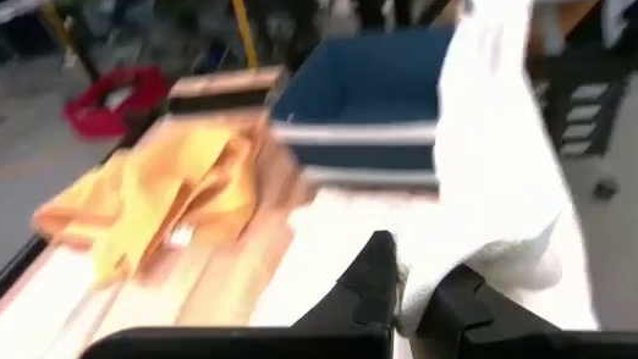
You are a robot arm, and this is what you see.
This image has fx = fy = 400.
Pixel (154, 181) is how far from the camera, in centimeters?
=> 62.8 cm
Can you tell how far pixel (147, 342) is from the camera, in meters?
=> 0.036 m
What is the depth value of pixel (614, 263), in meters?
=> 1.055 m
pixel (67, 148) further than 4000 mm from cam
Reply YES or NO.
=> NO
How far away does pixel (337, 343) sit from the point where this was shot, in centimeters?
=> 3.4 cm
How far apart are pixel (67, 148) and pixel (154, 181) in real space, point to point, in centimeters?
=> 256.8 cm
